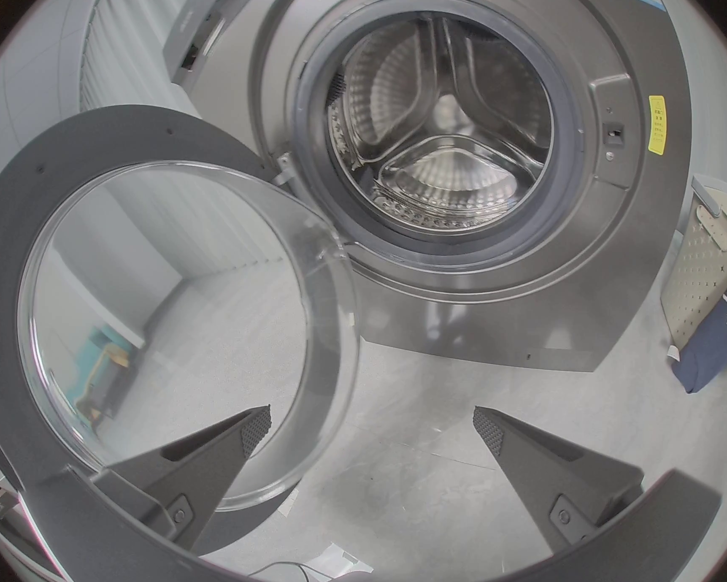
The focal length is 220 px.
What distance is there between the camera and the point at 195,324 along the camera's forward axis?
151.6 cm

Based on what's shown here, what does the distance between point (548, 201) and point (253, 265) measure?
1886 mm

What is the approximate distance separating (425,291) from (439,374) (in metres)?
0.260

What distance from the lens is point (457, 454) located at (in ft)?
1.175

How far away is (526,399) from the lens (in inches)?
14.38

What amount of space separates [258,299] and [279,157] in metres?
1.131

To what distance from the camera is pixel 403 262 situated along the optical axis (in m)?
0.330

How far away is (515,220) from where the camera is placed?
237 mm

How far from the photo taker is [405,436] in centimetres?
43.1

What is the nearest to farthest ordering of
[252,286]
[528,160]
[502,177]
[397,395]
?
[528,160]
[502,177]
[397,395]
[252,286]

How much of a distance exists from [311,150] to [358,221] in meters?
0.124

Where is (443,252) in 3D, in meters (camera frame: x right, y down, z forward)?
(0.114, -0.056, 0.304)

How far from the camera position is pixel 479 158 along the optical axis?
406 mm

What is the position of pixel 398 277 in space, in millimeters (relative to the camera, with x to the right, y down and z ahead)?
(59, -23, 375)

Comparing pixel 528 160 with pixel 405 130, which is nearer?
pixel 528 160

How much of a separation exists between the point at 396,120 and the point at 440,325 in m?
0.457

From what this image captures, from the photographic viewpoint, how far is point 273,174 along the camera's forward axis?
0.952ft

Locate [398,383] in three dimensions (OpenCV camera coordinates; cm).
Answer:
(8.9, 23.8, 53.5)

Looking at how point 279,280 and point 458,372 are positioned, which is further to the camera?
point 279,280

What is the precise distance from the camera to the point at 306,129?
0.232 metres

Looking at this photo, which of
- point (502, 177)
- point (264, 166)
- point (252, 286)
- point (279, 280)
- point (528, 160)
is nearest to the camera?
point (264, 166)

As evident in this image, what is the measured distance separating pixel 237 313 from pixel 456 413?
1.303 metres
